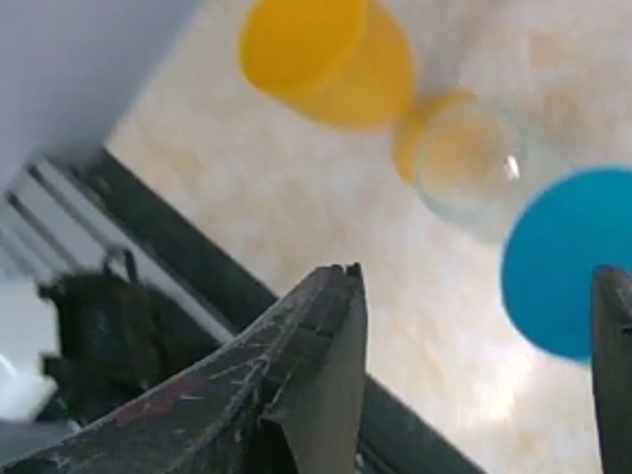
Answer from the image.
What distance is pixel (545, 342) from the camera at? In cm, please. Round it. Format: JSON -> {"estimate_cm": 39}
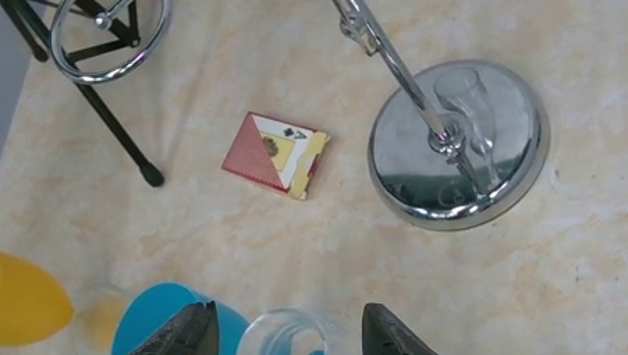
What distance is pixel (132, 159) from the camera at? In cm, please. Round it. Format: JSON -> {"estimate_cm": 64}
